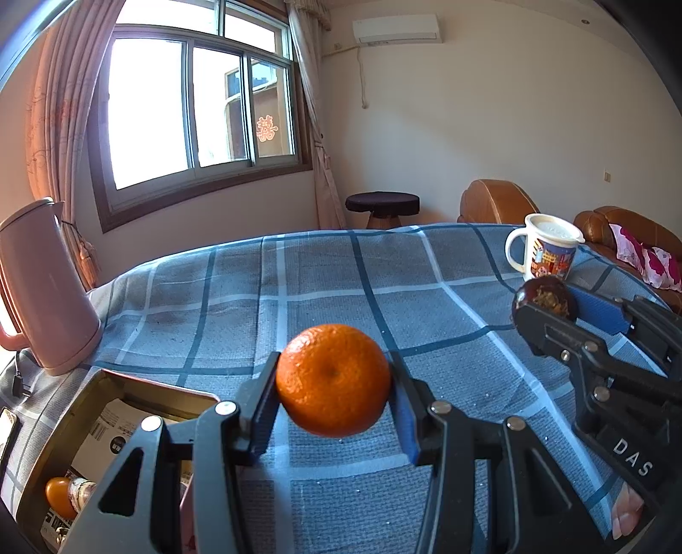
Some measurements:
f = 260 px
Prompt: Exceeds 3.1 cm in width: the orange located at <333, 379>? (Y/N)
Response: Y.

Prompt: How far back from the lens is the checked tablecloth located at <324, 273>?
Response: Roughly 32.8 cm.

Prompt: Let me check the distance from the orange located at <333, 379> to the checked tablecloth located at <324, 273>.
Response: Roughly 24.8 cm.

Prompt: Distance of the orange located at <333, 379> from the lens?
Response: Roughly 8.7 cm.

